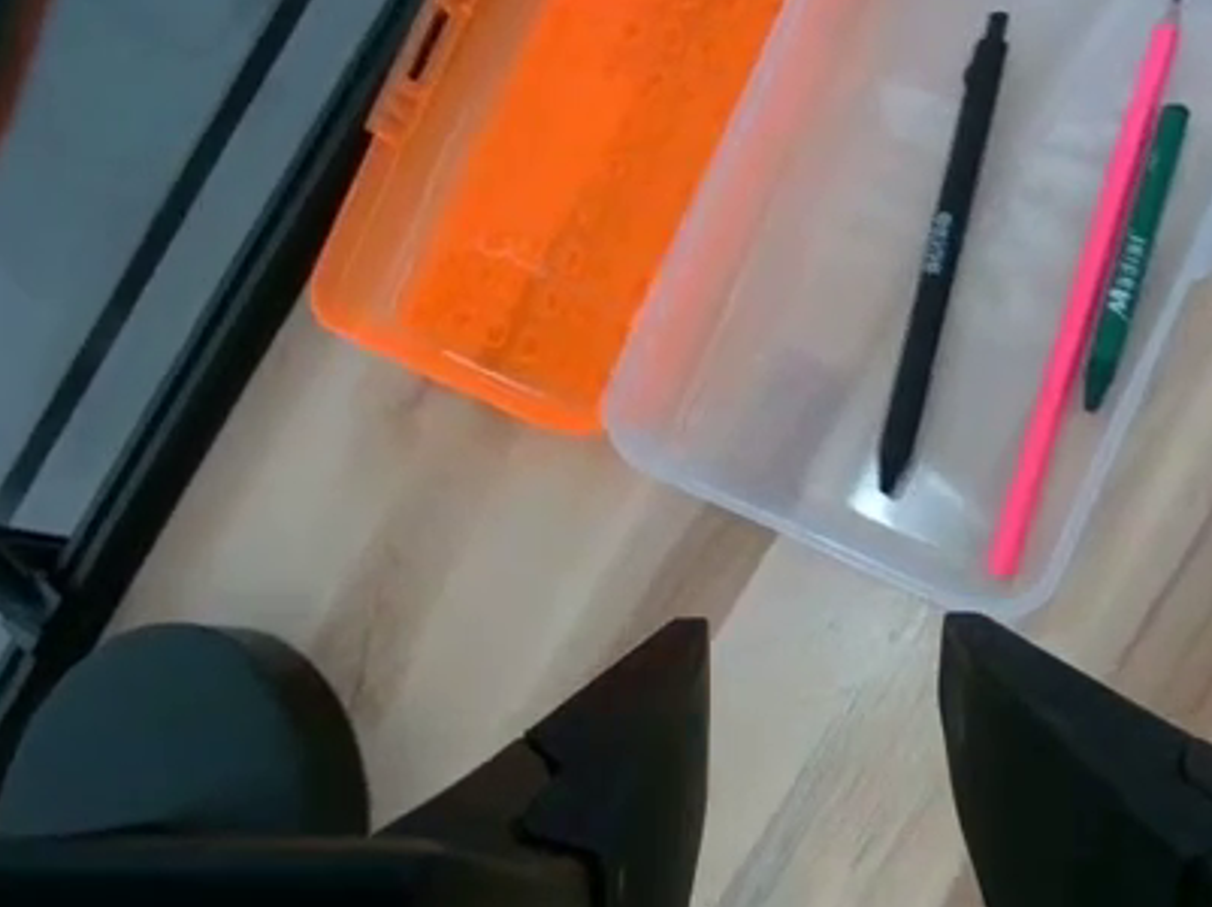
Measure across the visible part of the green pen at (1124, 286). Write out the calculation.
Real size ≈ 8.9 cm
Endpoints: (1087, 409), (1181, 103)
Size in pixels = √((1181 − 1087)² + (409 − 103)²) = 320 px
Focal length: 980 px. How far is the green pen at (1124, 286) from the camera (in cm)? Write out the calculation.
Distance = focal length × real size ÷ size in pixels = 980 × 8.9 ÷ 320 = 27.3 cm
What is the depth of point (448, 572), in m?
0.335
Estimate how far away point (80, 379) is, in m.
1.796
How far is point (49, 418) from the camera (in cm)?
180.3
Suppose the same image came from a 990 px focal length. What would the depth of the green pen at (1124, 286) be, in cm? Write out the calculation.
Distance = focal length × real size ÷ size in pixels = 990 × 8.9 ÷ 320 = 27.5 cm
